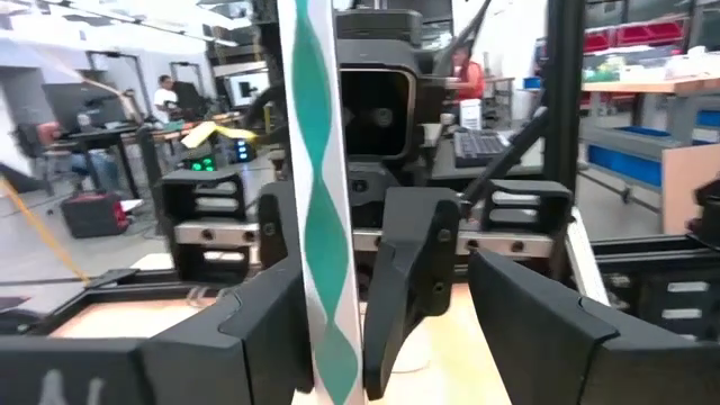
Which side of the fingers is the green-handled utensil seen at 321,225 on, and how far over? Looks like 1.9 centimeters left.
